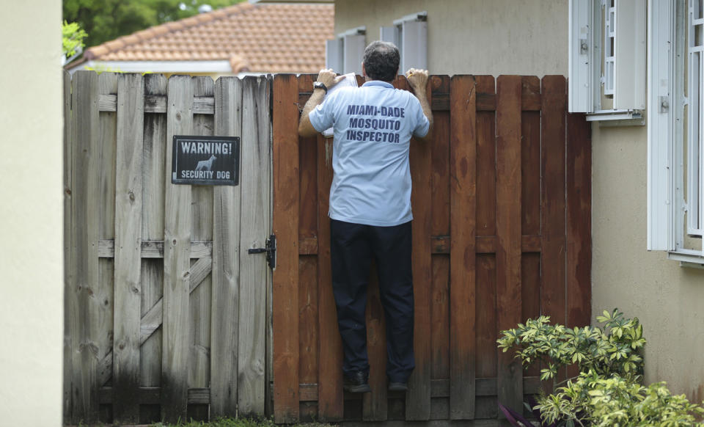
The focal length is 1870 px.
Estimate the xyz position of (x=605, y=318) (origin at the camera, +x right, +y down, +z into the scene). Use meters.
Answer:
(1.39, 0.57, 10.29)

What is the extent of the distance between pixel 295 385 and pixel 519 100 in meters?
2.20

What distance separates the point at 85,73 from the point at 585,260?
10.7 feet

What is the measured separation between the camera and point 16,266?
6887 mm

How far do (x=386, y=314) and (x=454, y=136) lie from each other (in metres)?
1.19

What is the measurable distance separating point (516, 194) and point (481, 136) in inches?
16.3

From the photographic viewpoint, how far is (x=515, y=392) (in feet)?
37.6

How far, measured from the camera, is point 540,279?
37.9 ft

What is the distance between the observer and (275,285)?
11.1 meters

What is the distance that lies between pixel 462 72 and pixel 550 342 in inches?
323

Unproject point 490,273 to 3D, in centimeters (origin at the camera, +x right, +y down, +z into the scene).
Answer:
(85, 37, 1147)

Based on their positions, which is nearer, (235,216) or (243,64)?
(235,216)

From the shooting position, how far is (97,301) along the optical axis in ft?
36.0

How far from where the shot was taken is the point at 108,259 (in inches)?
433

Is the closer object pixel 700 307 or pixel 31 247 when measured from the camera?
pixel 31 247

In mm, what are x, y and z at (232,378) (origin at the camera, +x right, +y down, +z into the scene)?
(-714, 984, 11133)

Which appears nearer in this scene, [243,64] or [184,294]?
[184,294]

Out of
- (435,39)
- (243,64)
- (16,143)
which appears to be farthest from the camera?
(243,64)

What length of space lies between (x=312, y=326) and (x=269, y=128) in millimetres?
1207

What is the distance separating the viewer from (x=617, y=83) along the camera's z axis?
33.8 ft

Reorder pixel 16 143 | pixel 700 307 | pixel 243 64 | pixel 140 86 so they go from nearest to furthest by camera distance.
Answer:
pixel 16 143 → pixel 700 307 → pixel 140 86 → pixel 243 64

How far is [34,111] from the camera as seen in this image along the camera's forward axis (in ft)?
22.5

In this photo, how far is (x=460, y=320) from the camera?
37.4 ft
